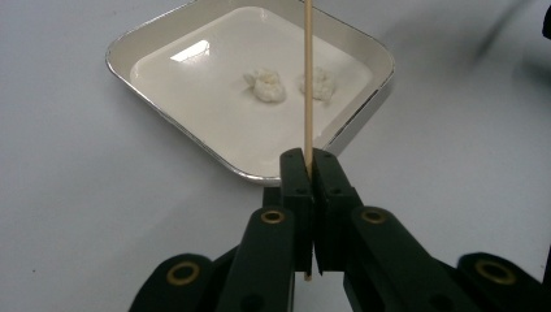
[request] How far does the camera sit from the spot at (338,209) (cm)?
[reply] Looks like 7.3 centimetres.
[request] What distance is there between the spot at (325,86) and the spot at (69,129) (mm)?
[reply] About 156 millimetres.
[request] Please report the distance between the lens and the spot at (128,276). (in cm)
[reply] Looks like 12.3 centimetres.
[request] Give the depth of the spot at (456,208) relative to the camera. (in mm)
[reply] Maybe 158 millimetres.
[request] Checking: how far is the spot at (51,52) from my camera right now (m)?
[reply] Looks like 0.193 metres.
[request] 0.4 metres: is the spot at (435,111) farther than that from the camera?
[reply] No.
